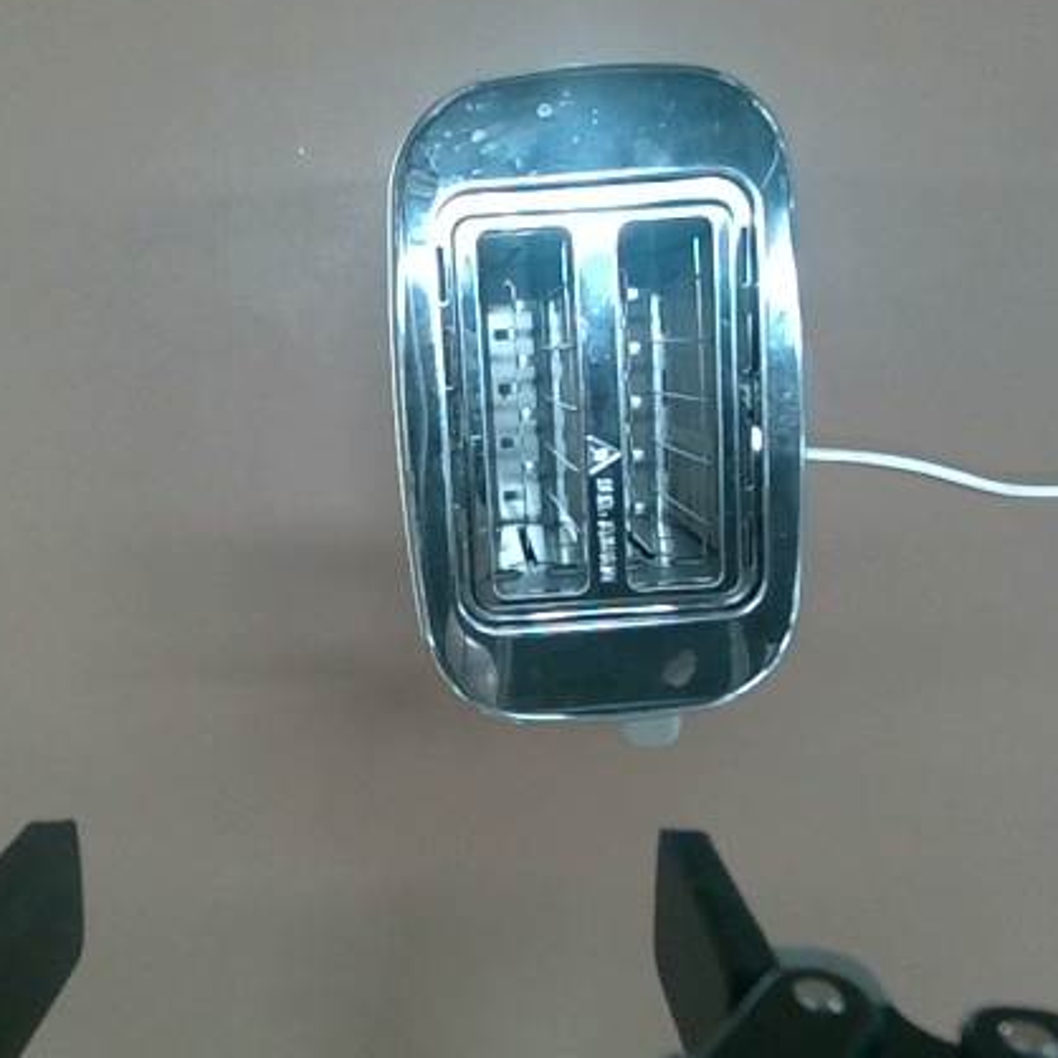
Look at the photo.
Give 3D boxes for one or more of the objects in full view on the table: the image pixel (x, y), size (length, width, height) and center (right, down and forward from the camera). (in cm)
- silver metal toaster: [598, 353], [24.2, 15.0, 18.6], [2.0, -6.2, 46.2] cm

